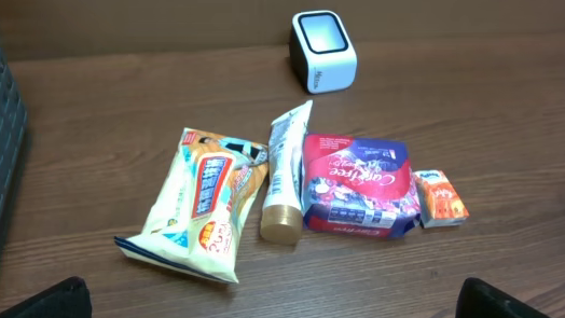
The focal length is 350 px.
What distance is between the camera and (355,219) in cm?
39.4

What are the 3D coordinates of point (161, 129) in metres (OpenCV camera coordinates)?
(-0.181, -0.043, 0.515)

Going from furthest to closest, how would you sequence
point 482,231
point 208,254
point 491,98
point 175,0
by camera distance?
point 491,98
point 175,0
point 482,231
point 208,254

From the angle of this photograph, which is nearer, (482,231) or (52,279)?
(52,279)

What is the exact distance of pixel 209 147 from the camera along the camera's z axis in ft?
1.47

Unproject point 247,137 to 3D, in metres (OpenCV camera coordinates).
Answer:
(-0.053, -0.032, 0.521)

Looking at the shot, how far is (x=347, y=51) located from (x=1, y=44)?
58.7 centimetres

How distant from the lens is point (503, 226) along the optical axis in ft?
1.50

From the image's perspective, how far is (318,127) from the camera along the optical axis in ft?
1.81

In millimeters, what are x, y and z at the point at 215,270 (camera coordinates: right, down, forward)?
(-67, 109, 338)

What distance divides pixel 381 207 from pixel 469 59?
19.78 inches

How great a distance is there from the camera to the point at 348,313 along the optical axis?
1.187 ft

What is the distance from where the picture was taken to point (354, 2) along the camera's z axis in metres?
0.69

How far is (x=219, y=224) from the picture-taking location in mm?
362

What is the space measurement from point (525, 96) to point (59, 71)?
0.83m

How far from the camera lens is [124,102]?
54.7cm

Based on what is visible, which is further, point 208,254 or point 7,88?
point 7,88

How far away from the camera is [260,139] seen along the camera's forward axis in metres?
0.52

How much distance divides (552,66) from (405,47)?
0.30m

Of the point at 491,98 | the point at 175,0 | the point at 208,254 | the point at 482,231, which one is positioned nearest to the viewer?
the point at 208,254

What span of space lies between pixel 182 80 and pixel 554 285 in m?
0.59

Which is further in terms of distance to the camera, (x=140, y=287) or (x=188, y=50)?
(x=188, y=50)

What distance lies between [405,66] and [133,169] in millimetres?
533
